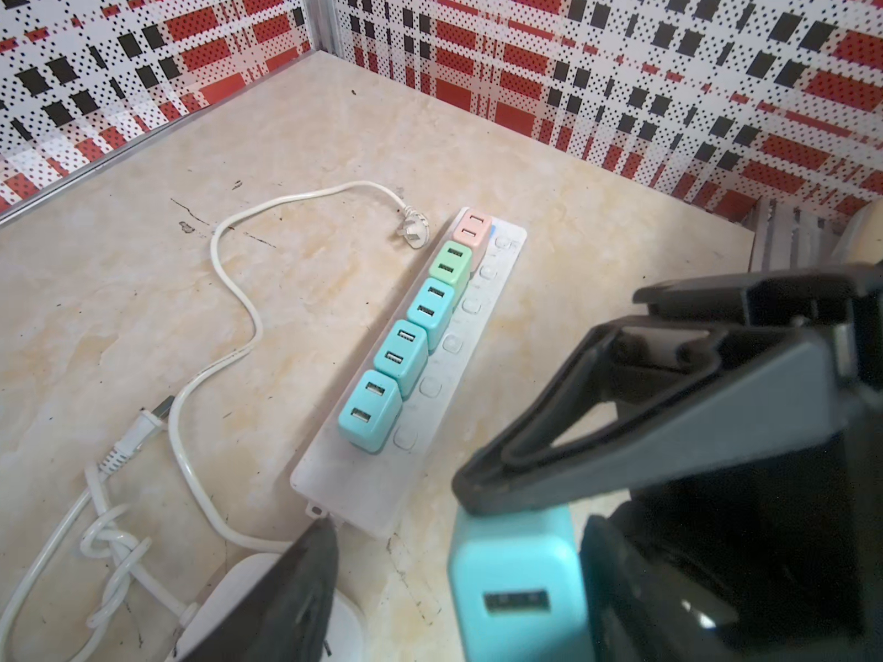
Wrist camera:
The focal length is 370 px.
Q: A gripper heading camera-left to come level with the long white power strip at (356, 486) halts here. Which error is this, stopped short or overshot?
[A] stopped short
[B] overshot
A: A
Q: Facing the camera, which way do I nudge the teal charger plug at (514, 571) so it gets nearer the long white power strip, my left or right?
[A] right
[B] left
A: A
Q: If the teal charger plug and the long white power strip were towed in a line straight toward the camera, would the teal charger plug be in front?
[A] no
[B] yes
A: B
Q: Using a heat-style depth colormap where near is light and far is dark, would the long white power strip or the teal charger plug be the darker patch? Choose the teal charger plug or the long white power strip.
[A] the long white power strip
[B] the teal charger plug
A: A
